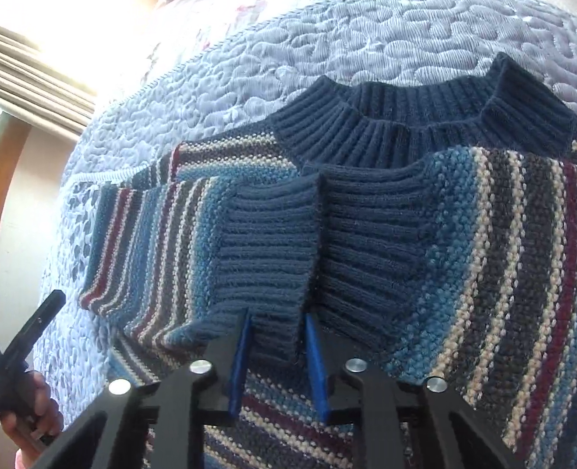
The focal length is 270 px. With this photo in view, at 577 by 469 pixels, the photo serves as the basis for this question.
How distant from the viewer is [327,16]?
0.18 m

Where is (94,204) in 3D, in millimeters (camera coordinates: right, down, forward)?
(-294, -49, 331)

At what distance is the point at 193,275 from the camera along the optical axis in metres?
0.17

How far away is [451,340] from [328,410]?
64 millimetres

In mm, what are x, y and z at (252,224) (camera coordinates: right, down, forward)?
(-21, -6, 153)

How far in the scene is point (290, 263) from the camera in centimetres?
13.3

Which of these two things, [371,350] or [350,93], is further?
[350,93]

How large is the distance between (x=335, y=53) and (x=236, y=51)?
123mm

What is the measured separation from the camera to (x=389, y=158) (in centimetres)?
12.9

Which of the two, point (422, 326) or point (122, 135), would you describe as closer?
point (422, 326)

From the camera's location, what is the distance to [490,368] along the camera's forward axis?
0.08 metres

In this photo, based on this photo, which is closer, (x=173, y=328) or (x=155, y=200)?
(x=173, y=328)

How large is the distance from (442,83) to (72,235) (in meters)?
0.51

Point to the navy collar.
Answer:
(417, 115)

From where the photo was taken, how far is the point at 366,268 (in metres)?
0.12

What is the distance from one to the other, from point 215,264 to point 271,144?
8.8 cm

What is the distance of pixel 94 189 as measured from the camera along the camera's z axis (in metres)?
0.35

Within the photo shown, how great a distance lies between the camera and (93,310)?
0.786ft
